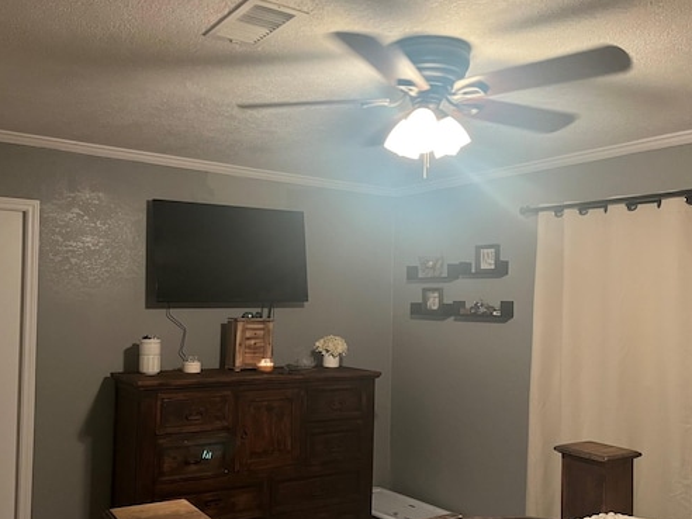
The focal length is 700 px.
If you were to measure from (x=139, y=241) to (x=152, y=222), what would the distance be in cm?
13

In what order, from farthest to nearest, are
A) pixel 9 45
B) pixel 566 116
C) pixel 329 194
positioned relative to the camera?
pixel 329 194
pixel 566 116
pixel 9 45

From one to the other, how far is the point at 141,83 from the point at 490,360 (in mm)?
2733

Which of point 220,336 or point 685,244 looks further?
point 220,336

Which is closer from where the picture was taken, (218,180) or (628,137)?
(628,137)

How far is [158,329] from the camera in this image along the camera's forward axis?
408cm

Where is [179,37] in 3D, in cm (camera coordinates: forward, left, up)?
(225, 54, 72)

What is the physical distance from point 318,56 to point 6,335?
2.39 m

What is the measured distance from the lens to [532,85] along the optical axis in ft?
8.60

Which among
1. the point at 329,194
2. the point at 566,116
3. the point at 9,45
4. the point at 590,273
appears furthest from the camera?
the point at 329,194

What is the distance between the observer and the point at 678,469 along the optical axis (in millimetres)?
3363

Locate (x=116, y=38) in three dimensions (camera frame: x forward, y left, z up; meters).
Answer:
(2.27, 0.75, 0.72)

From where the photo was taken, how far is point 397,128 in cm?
235

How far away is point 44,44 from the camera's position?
2.32 metres

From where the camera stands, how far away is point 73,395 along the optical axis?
3784mm

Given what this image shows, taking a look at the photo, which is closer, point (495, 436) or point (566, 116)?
point (566, 116)

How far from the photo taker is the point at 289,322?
15.1ft

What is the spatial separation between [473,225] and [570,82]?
1.96m

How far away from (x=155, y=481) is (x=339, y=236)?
2.11m

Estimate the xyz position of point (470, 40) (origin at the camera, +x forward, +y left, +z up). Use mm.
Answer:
(2261, -393, 694)

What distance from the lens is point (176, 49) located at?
7.75 feet

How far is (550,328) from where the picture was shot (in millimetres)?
3981

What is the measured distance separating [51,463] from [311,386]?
151cm
